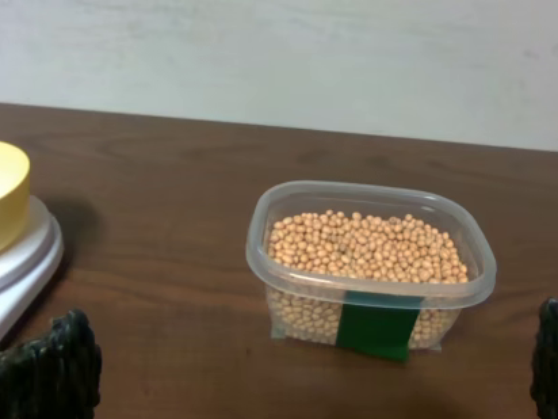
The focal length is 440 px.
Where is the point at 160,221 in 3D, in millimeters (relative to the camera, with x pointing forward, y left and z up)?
(415, 109, -11)

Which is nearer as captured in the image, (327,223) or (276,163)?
(327,223)

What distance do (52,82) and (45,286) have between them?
0.362m

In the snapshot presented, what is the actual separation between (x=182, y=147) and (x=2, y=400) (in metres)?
0.491

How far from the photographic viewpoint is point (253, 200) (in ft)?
1.484

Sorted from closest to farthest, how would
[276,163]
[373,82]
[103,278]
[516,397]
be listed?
1. [516,397]
2. [103,278]
3. [276,163]
4. [373,82]

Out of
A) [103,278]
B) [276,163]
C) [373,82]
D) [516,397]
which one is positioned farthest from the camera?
[373,82]

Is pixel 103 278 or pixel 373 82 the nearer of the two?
pixel 103 278

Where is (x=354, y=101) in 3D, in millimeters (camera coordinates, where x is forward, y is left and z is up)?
(580, -101, 145)

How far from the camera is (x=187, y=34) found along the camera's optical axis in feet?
1.796

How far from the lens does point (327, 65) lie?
0.557 metres

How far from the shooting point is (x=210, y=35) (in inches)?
21.52

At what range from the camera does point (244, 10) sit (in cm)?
52.8

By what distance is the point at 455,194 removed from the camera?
48.1cm

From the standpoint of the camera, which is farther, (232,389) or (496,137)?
(496,137)

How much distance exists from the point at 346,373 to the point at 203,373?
0.090 meters

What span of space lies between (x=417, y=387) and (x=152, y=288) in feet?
0.663

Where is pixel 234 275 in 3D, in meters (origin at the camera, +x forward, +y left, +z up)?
(0.355, 0.034, -0.053)

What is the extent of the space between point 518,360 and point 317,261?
15.5 centimetres

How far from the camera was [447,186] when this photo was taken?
49.6 cm

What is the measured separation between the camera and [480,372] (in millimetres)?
285

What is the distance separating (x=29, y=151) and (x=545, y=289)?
554mm

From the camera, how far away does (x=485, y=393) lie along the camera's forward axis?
0.271 m
